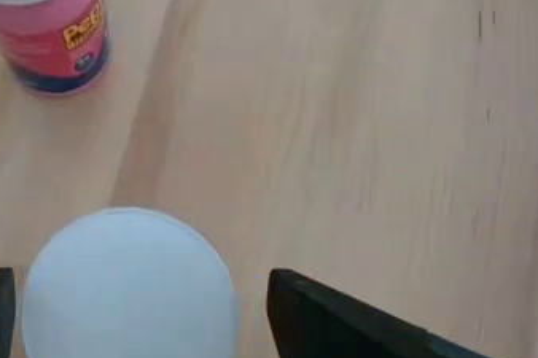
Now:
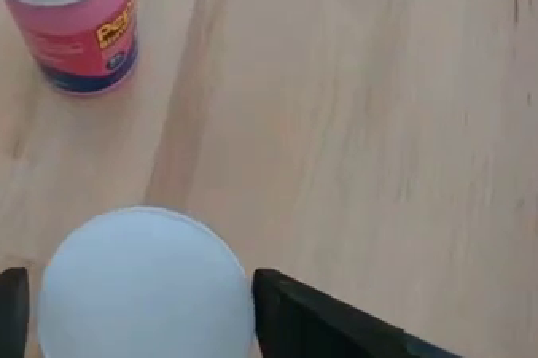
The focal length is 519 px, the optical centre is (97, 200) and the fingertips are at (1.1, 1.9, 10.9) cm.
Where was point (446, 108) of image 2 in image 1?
[410, 120]
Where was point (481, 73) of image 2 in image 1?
[445, 87]
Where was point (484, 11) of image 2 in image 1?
[451, 27]
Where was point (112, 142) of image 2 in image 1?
[81, 142]
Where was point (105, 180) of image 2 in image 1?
[74, 180]
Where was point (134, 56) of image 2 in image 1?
[105, 57]
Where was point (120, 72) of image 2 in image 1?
[89, 73]
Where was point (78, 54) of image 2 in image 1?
[45, 55]
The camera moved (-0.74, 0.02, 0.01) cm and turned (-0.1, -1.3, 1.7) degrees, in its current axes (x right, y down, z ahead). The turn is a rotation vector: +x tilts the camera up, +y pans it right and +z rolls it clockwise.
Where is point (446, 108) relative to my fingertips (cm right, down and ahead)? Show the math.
In image 1: (410, 120)
Lens distortion: small
With the camera's turn undone = (410, 120) rotated by (0.1, 1.3, -1.7) degrees = (424, 108)
Shift in x = 424 - 446 = -22 px
Pixels from centre = 424 - 97 = 327 px
Depth = (focal length × move right - pixels from centre × move ahead) / shift = (519 × (-0.74) - 327 × 0.01) / (-22) = (-384.06 - 3.27) / (-22) = -387.33 / (-22) = 17.6 cm
Right of the camera ≈ 12.0 cm
Down from the camera ≈ -3.1 cm
From the fingertips = (right, down, depth) - fingertips = (12.0, -3.1, 17.6) - (1.1, 1.9, 10.9) = (10.9, -5.0, 6.7) cm
Would closing now pinch that exact spot? no
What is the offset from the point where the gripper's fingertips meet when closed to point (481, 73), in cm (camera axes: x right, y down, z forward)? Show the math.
In image 1: (445, 87)
Lens distortion: small
With the camera's turn undone = (445, 87) rotated by (0.1, 1.3, -1.7) degrees = (459, 74)
Shift in x = 459 - 481 = -22 px
Pixels from centre = 459 - 97 = 362 px
Depth = (focal length × move right - pixels from centre × move ahead) / shift = (519 × (-0.74) - 362 × 0.01) / (-22) = (-384.06 - 3.62) / (-22) = -387.68 / (-22) = 17.6 cm
Right of the camera ≈ 13.2 cm
Down from the camera ≈ -4.3 cm
From the fingertips = (right, down, depth) - fingertips = (13.2, -4.3, 17.6) - (1.1, 1.9, 10.9) = (12.1, -6.2, 6.7) cm
Would closing now pinch that exact spot? no
